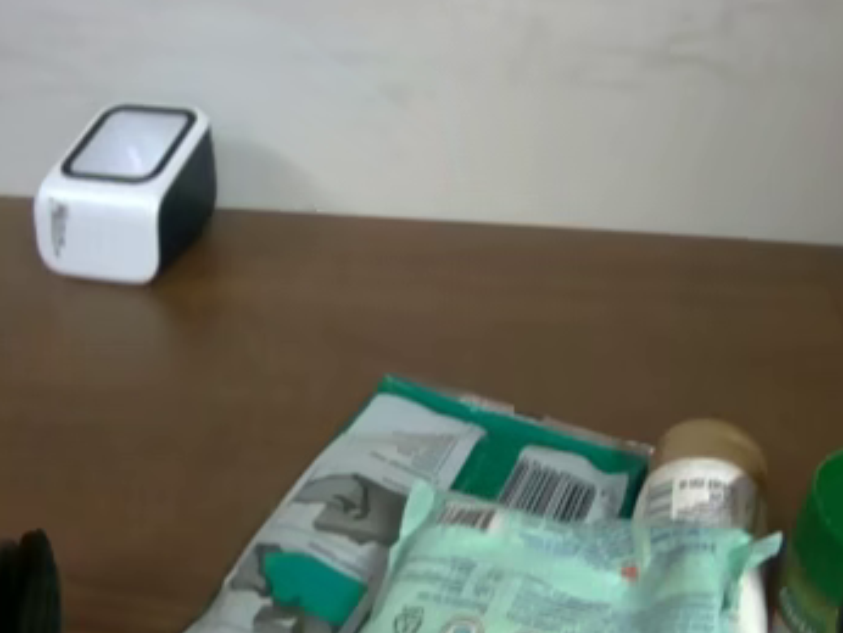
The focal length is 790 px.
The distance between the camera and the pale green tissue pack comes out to 23 centimeters.
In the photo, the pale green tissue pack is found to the right of the gripper.
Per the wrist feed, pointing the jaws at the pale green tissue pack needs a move down.
